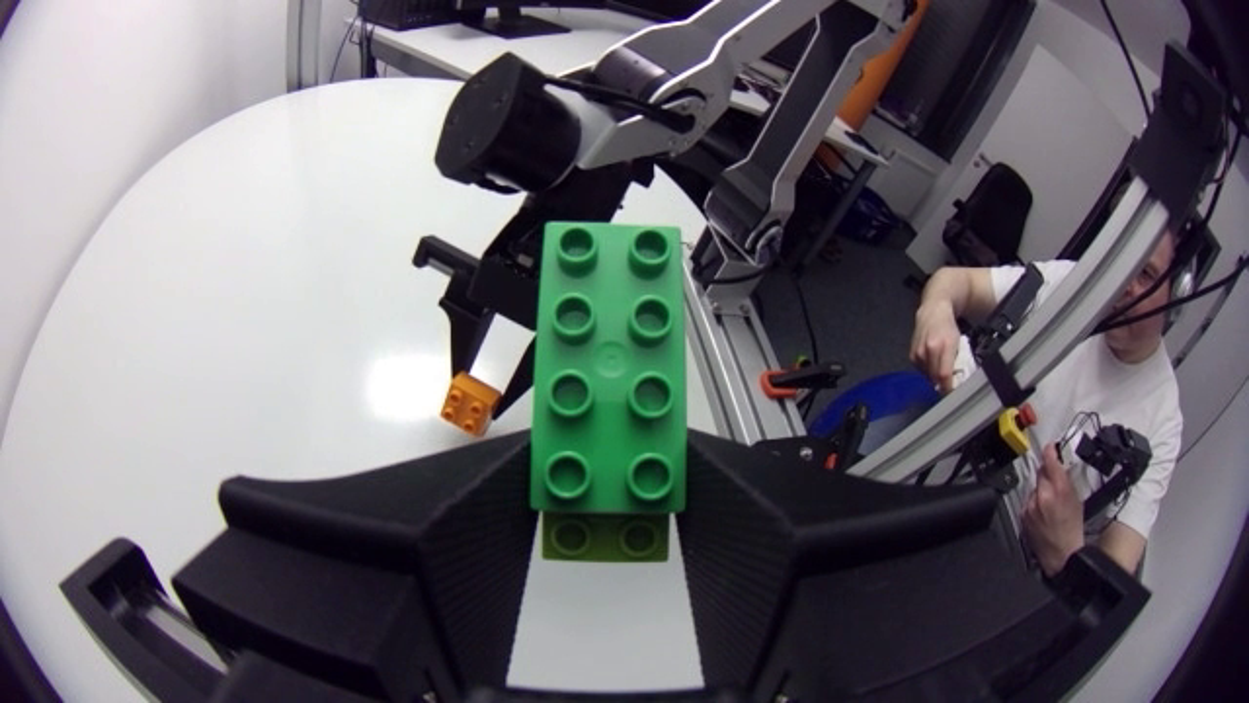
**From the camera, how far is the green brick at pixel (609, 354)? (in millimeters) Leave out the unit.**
94

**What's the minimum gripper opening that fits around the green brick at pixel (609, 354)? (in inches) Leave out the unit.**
1.3

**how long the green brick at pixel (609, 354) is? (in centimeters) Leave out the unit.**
6.4

